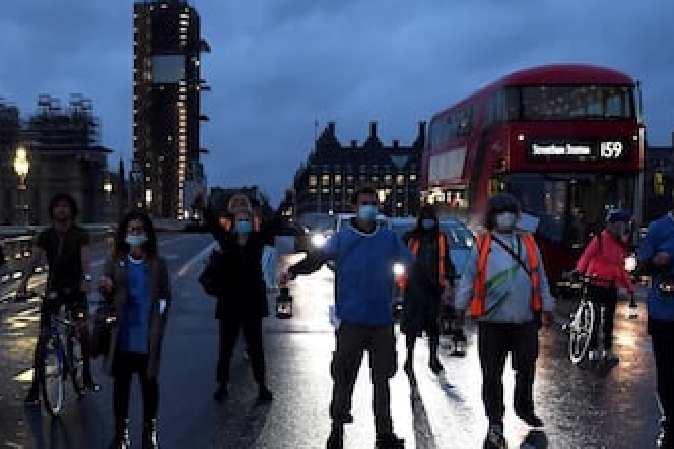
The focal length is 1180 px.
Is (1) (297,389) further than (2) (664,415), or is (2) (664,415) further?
(1) (297,389)

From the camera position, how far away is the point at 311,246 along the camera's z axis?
9.31m

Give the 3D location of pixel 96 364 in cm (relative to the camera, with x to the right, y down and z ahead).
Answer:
(-283, 165, 1368)

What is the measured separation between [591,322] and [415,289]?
2.61 m

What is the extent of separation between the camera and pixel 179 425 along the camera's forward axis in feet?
31.6

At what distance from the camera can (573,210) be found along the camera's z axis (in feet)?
81.5

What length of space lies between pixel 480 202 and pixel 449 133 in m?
4.60

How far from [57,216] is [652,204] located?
2081 cm

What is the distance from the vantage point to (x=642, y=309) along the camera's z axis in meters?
23.2

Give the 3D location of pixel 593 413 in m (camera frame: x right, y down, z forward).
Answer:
(2.23, 1.67, 10.71)

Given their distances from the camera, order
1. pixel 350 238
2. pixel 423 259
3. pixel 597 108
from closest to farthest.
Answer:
pixel 350 238
pixel 423 259
pixel 597 108

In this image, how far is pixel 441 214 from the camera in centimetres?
3062

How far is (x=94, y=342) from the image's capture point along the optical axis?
10579mm

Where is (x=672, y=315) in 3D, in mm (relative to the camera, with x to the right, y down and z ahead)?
(2500, 703, 9326)

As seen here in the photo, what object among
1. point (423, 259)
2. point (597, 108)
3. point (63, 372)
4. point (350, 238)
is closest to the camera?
point (350, 238)

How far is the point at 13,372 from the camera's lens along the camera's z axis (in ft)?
42.8

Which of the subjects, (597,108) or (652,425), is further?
(597,108)

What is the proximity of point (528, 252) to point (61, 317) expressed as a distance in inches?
176

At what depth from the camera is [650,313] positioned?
9605 mm

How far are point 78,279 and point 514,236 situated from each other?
13.8 ft

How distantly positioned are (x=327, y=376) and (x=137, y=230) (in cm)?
442

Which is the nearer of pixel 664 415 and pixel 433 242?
pixel 664 415

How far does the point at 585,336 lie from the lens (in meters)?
14.6
